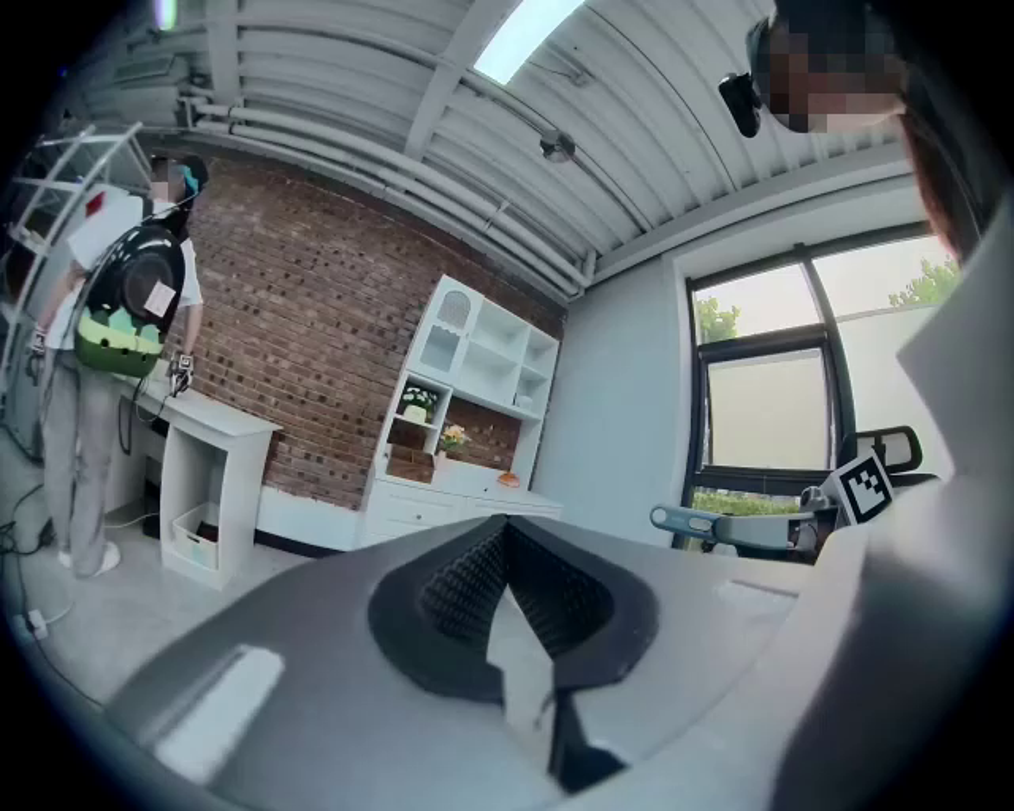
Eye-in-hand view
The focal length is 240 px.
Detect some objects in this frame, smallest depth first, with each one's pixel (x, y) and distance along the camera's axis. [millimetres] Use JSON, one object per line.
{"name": "potted plant", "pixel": [417, 404], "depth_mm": 1314}
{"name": "potted plant", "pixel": [452, 437], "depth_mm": 1388}

